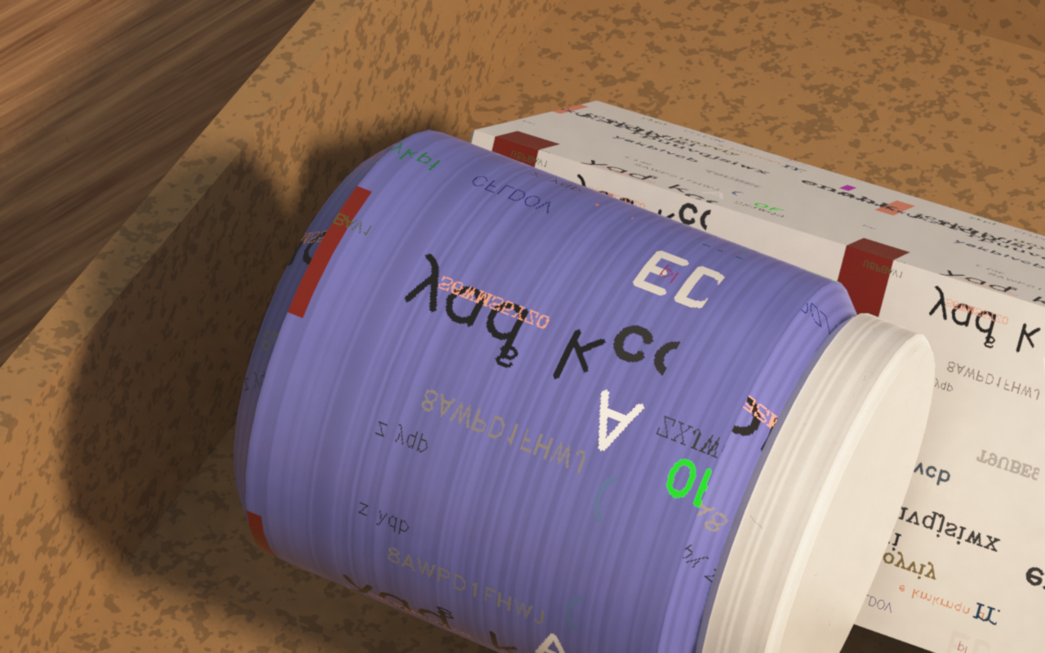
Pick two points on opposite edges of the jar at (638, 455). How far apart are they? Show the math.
True span: about 13.2 cm
Edge pixels: (265, 315), (885, 548)
Span in pixels = sqrt((885 - 265)^2 + (548 - 315)^2) = 662 px
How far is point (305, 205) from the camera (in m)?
0.733
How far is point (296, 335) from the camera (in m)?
0.576
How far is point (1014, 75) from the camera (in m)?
0.819
